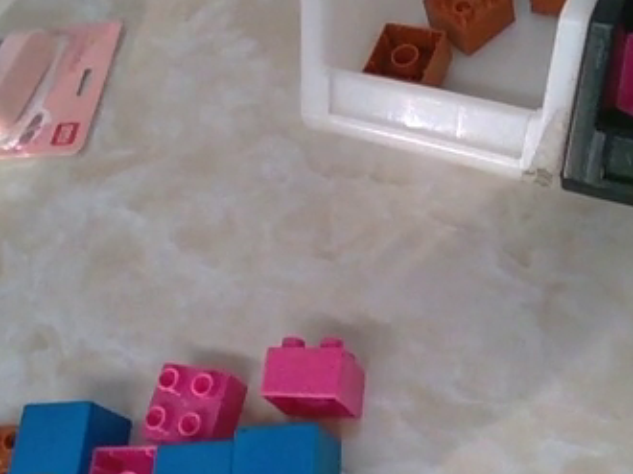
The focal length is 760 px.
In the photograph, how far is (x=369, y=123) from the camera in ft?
1.077

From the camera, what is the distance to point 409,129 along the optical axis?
1.046ft

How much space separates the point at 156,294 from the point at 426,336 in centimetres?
13.3

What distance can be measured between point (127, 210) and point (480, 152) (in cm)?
18.7

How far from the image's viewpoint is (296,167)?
1.221 feet

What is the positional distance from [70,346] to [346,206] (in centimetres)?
14.6

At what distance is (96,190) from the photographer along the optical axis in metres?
0.407

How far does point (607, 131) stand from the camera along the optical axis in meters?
0.273

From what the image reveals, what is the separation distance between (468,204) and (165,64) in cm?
20.3

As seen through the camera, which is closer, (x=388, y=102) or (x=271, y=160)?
(x=388, y=102)

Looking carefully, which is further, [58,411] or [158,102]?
[158,102]

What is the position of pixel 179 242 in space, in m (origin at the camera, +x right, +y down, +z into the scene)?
(-0.066, 0.003, 0.374)

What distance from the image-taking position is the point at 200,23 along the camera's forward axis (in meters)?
0.443

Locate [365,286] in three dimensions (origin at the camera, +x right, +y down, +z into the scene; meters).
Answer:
(0.022, 0.022, 0.330)

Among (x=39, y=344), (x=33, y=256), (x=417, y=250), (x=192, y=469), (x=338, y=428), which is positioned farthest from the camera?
(x=33, y=256)

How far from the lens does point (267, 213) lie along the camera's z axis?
14.36 inches

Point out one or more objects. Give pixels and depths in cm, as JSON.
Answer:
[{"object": "flat pink-and-white packet", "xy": [8, 87], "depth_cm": 43.6}]

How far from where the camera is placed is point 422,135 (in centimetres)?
31.6
